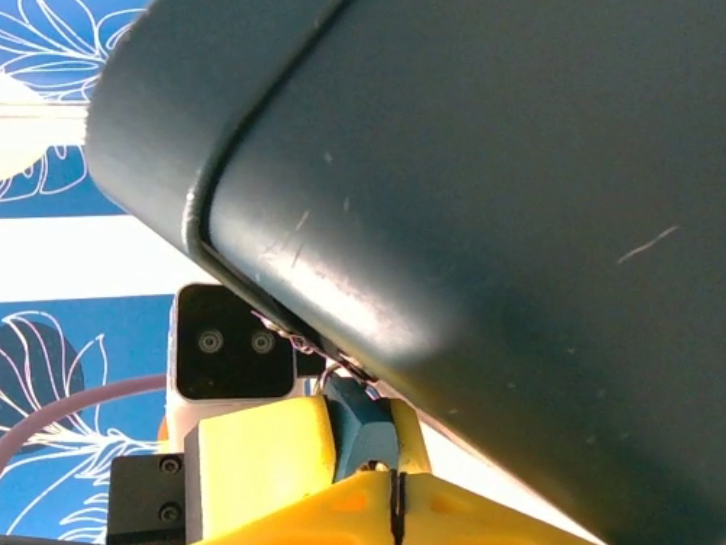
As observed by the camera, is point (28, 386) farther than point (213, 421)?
Yes

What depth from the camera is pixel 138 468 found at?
0.17 metres

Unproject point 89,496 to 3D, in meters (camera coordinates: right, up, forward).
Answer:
(-0.328, -0.268, 0.683)

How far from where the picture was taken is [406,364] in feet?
0.20

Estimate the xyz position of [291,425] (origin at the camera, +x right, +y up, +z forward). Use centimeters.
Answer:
(-1.4, -3.1, 11.6)

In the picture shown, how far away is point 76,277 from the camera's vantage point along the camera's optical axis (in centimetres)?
74.1

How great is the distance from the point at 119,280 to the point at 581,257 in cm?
76.6

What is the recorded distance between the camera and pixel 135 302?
740mm

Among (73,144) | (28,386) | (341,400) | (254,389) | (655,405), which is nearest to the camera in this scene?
(655,405)

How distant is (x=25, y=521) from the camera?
0.67m

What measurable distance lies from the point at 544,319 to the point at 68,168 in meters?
0.83

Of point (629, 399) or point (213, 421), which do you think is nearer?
point (629, 399)

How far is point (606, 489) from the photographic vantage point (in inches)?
2.33

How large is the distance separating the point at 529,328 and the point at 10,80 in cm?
81.2

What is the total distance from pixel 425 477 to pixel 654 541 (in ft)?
0.11

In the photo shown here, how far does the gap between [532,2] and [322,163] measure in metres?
0.03

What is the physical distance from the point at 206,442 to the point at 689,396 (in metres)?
0.10

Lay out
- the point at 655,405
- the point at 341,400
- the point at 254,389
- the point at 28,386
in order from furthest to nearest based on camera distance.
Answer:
the point at 28,386, the point at 254,389, the point at 341,400, the point at 655,405

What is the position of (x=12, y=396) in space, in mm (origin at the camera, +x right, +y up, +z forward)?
(-425, -151, 702)

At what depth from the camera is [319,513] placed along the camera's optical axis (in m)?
0.07

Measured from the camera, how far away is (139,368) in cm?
72.1

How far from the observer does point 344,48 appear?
0.06 metres

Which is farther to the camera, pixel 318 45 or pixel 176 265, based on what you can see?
pixel 176 265
